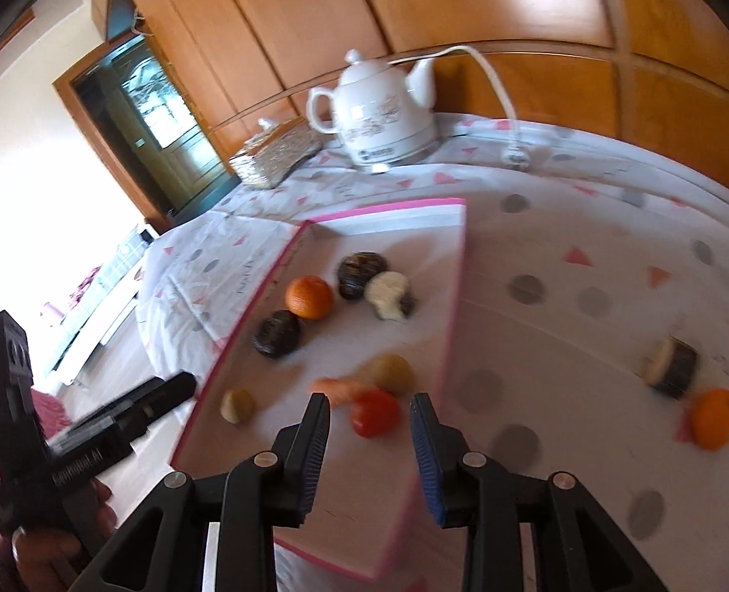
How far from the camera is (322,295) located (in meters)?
0.245

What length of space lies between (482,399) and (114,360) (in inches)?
92.50

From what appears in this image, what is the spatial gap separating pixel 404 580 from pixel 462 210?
0.280m

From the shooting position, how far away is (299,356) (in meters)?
0.244

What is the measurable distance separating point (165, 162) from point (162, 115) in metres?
0.722

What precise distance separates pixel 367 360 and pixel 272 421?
87 millimetres

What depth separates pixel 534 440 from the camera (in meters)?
0.141

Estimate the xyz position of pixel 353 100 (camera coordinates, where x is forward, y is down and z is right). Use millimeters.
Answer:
(371, -279, -16)

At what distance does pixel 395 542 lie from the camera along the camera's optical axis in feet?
0.352

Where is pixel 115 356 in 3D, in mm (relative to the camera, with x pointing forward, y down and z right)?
(1616, 390, -1784)

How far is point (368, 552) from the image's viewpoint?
4.96 inches

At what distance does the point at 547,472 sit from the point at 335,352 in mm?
172

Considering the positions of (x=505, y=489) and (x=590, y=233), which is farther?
(x=590, y=233)

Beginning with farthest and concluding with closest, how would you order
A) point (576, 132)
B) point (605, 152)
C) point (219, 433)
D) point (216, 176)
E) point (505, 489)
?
point (216, 176)
point (576, 132)
point (605, 152)
point (219, 433)
point (505, 489)

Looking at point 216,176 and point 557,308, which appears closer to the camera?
point 557,308

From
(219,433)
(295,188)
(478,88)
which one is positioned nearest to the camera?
(219,433)

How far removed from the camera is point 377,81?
1.152 ft

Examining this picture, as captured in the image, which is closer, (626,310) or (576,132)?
(626,310)

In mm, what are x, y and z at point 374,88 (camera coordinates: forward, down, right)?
(354, -289, 13)

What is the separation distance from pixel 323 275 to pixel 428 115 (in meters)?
0.301

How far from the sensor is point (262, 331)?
249mm

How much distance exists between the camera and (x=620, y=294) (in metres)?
0.176

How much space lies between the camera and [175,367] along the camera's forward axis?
0.317 m
